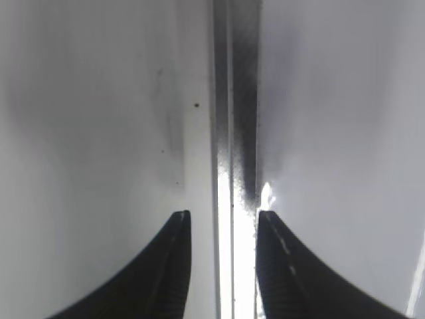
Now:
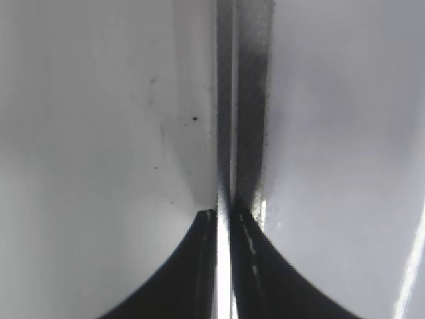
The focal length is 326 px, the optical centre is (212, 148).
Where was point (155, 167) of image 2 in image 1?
[163, 148]
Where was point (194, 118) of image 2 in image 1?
[196, 105]
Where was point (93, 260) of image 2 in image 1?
[108, 235]
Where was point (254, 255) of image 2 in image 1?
on the gripper
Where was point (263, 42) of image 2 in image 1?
[255, 37]
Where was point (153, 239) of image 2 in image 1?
[161, 214]
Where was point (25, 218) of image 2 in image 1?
[49, 196]
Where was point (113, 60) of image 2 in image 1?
[127, 54]
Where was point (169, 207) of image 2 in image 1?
[175, 185]
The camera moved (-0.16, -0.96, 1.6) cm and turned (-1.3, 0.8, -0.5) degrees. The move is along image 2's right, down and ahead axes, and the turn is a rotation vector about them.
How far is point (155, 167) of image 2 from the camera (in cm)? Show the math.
Match in image 1: (163, 148)
Lens distortion: small
Without the rotation = (163, 148) rotated by (1.3, -0.8, 0.5) degrees = (158, 140)
Parallax in y = 140 - 167 = -27 px
Pixels from centre = 140 - 148 = -8 px
Depth = (focal length · move down - pixels from centre · move ahead) / parallax = (326 · (-0.96) - (-8) · 1.6) / (-27) = (-312.96 - (-12.8)) / (-27) = -300.16 / (-27) = 11.1 cm
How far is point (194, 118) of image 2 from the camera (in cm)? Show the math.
Match in image 1: (196, 105)
Lens distortion: small
Without the rotation = (196, 105) rotated by (1.3, -0.8, 0.5) degrees = (192, 97)
Parallax in y = 97 - 118 = -21 px
Pixels from centre = 97 - 148 = -51 px
Depth = (focal length · move down - pixels from centre · move ahead) / parallax = (326 · (-0.96) - (-51) · 1.6) / (-21) = (-312.96 - (-81.6)) / (-21) = -231.36 / (-21) = 11.0 cm
